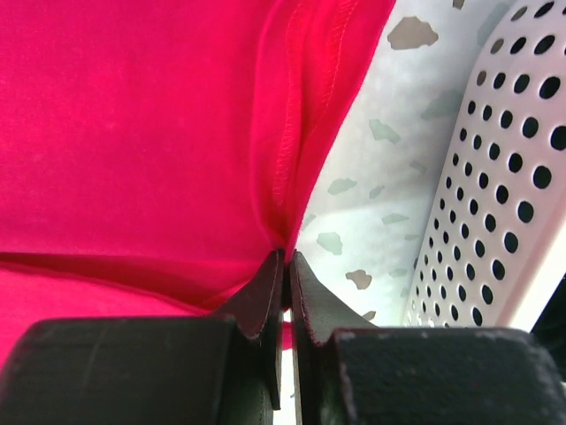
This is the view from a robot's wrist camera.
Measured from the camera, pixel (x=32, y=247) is 15 centimeters away.
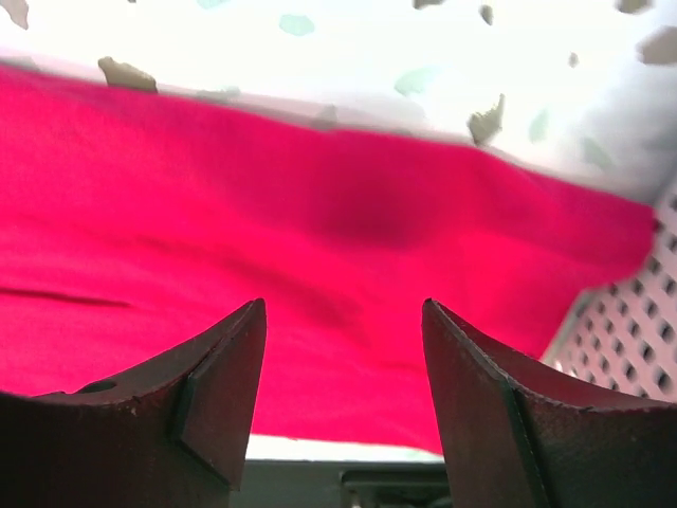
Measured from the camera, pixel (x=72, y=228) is 18 centimeters away.
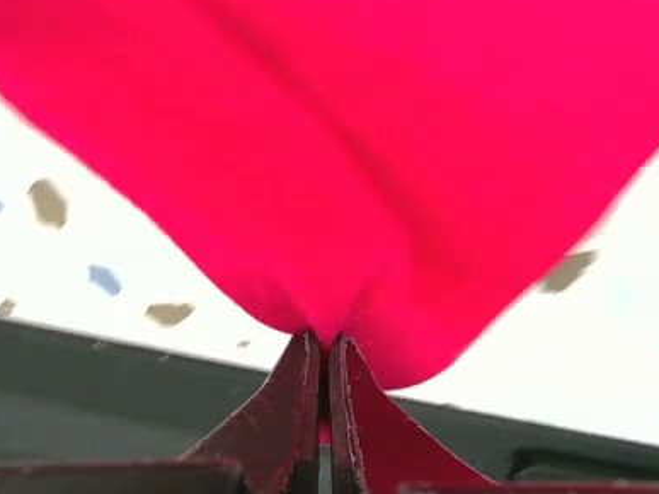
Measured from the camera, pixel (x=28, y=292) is 25 centimeters away.
